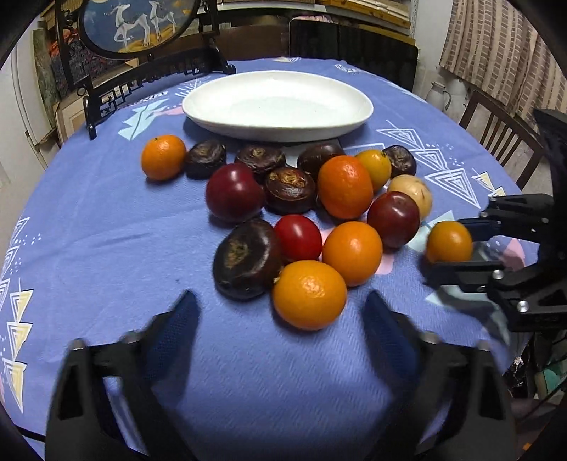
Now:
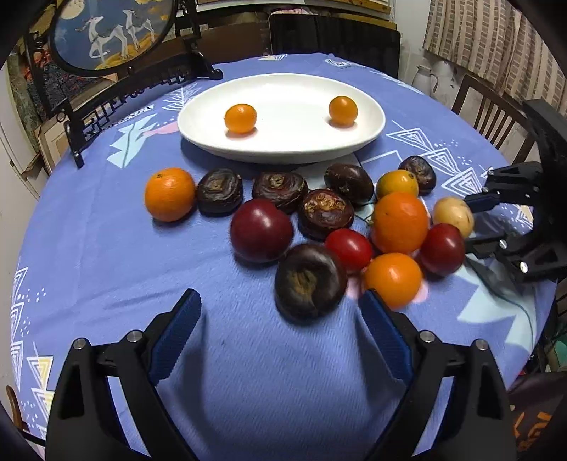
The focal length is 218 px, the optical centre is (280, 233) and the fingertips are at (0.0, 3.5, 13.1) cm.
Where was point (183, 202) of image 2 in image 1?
[172, 162]
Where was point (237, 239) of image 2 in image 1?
[210, 196]
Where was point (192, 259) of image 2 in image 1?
[170, 210]
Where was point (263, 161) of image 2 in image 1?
[251, 137]
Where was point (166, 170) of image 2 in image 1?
[163, 136]
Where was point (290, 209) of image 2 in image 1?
[263, 177]
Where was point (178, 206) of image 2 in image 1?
[168, 166]
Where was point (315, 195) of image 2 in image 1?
[285, 170]
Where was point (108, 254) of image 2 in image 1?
[103, 205]
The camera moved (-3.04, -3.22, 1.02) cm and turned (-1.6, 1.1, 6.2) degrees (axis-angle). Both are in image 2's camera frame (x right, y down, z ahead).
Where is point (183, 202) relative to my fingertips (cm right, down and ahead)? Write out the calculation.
In image 1: (172, 162)
Lens distortion: too large to triangulate
Estimated depth ≈ 15.6 cm
Right of the camera ≈ -7.6 cm
Down from the camera ≈ -2.4 cm
From the fingertips = (right, down, depth) - fingertips = (-7.6, -2.4, 15.6) - (0.0, 3.5, 13.1) = (-7.6, -5.9, 2.5) cm
Is that point where the fingertips would close? no
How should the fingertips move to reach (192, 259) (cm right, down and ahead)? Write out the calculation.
In image 1: (170, 210)
Lens distortion: small
Without the rotation = (170, 210) rotated by (1.6, -1.1, -6.2) degrees = (162, 216)
Parallax in y = 216 - 259 = -43 px
Pixels from centre = 216 - 233 = -17 px
Depth = (focal length · move down - pixels from centre · move ahead) / parallax = (218 · (-3.22) - (-17) · 1.02) / (-43) = (-701.96 - (-17.34)) / (-43) = -684.62 / (-43) = 15.9 cm
Right of the camera ≈ -6.9 cm
Down from the camera ≈ 2.0 cm
From the fingertips = (right, down, depth) - fingertips = (-6.9, 2.0, 15.9) - (0.0, 3.5, 13.1) = (-6.9, -1.5, 2.8) cm
Is that point where the fingertips would close? no
